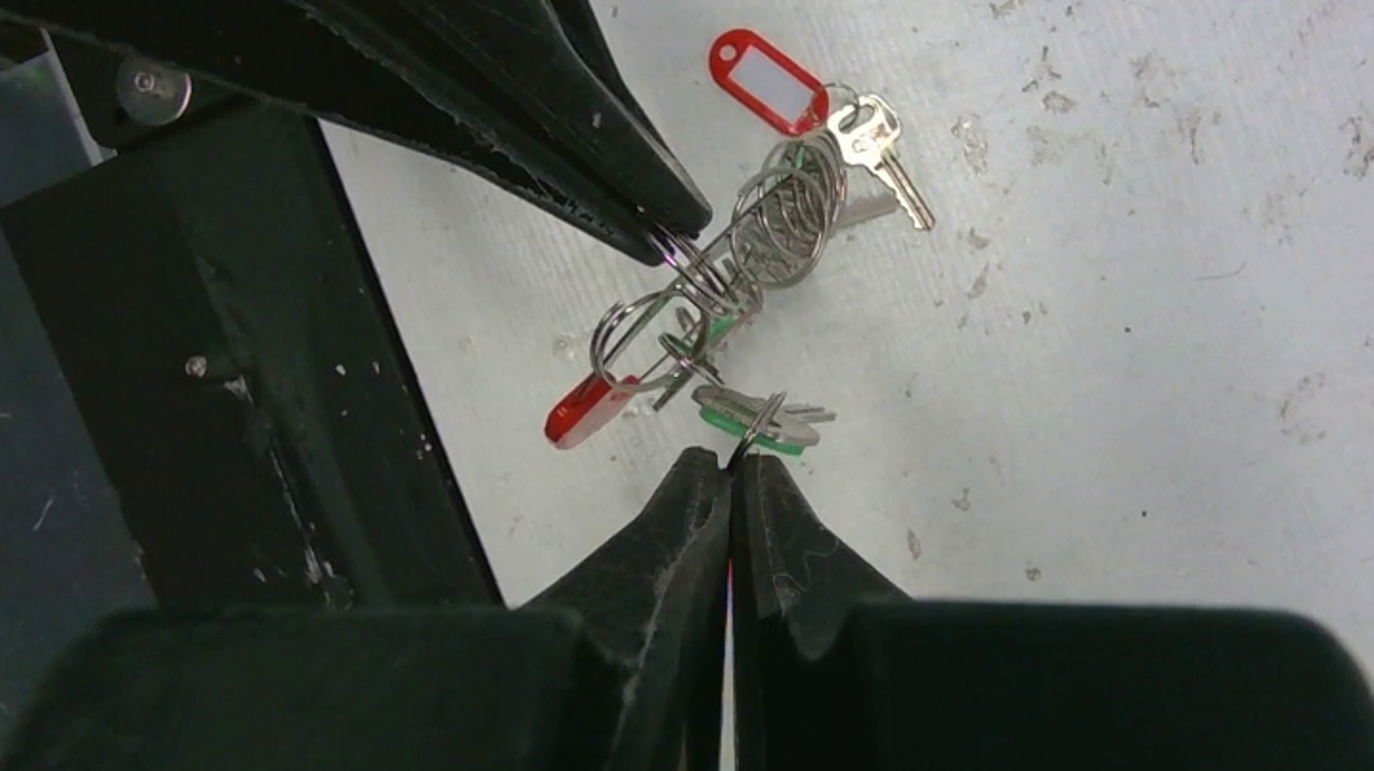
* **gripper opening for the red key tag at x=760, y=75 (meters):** 0.023
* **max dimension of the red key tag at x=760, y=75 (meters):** 0.048
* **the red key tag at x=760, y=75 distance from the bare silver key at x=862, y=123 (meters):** 0.041
